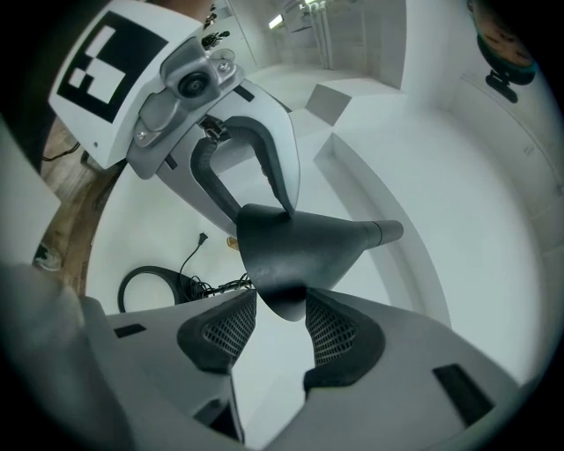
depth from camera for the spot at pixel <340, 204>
0.663 m
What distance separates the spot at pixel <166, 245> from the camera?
0.277 m
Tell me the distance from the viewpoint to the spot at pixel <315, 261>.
0.106 m
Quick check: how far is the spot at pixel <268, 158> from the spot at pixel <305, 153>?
0.778 m
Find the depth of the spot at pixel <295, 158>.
0.111 m
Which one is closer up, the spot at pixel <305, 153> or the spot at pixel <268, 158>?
The spot at pixel <268, 158>
